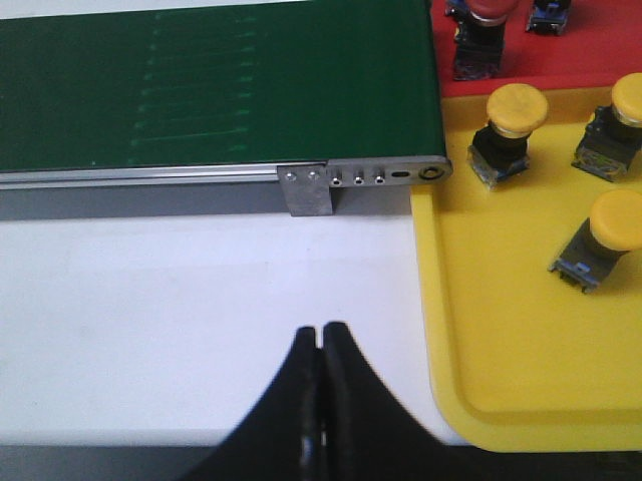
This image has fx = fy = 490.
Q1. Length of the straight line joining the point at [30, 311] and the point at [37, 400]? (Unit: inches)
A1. 2.7 inches

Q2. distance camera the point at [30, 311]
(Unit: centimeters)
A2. 37.1 centimeters

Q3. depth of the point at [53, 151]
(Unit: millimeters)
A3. 346 millimeters

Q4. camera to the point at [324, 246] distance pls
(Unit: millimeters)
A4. 373 millimeters

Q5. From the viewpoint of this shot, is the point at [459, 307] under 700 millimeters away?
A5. Yes

